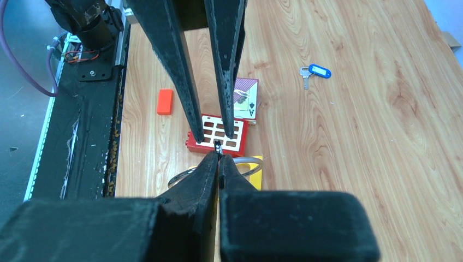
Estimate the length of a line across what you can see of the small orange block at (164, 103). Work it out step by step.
True size ≈ 5.5 cm
Endpoints: (163, 115), (166, 88)
Size in the image = √((166 - 163)² + (115 - 88)²) = 27 px
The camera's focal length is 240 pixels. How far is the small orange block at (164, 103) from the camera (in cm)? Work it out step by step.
Distance from the camera = focal length · true size / size in the image = 240 · 5.5 / 27 = 48.9 cm
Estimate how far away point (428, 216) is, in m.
0.38
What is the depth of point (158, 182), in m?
0.40
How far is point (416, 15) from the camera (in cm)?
54.7
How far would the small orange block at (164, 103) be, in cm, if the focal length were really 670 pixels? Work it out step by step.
Distance from the camera = focal length · true size / size in the image = 670 · 5.5 / 27 = 136.5 cm
